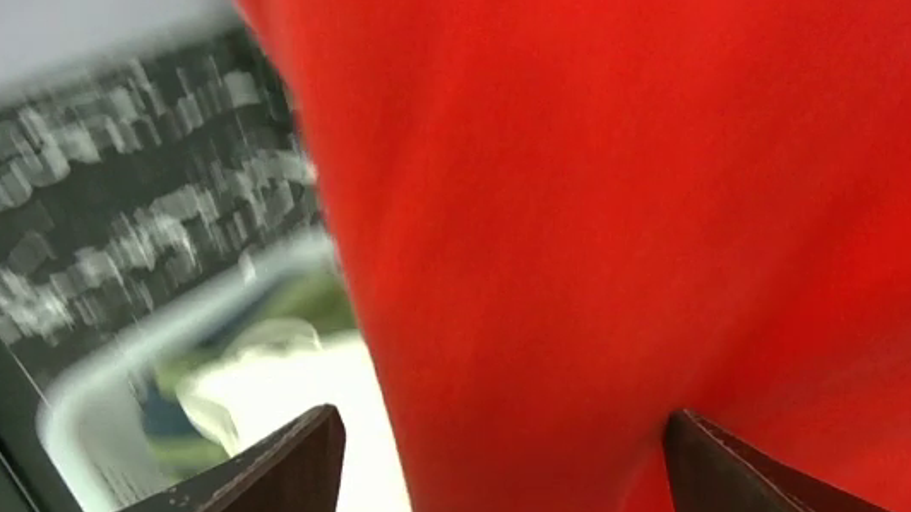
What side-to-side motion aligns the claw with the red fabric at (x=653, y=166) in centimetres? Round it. 3 to the right
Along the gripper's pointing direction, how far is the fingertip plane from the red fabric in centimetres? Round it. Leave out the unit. 2
